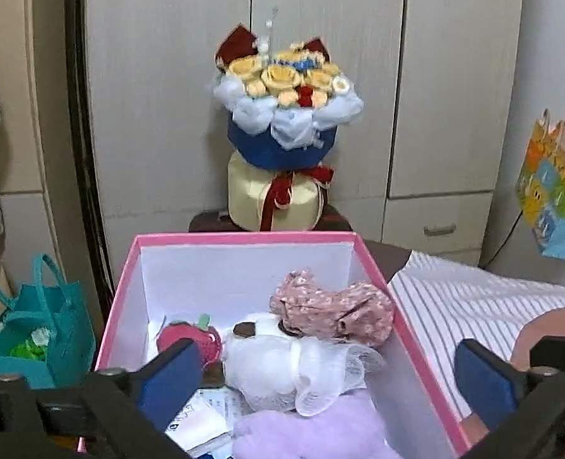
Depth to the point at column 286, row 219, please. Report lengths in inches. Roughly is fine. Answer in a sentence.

Seen from the camera, the point at column 286, row 219 lies at a depth of 36in.

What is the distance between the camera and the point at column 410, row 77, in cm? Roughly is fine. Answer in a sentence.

Along the camera's viewing axis, the point at column 410, row 77 is 105cm out.

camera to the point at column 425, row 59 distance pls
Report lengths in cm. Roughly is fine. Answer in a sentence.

The point at column 425, row 59 sits 104cm from the camera.

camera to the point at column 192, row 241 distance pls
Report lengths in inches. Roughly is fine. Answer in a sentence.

The point at column 192, row 241 sits 16in from the camera.

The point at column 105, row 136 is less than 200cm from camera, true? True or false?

true

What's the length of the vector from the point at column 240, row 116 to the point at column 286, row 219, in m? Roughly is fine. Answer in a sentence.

From the point at column 240, row 116 to the point at column 286, row 219 it is 0.24m.

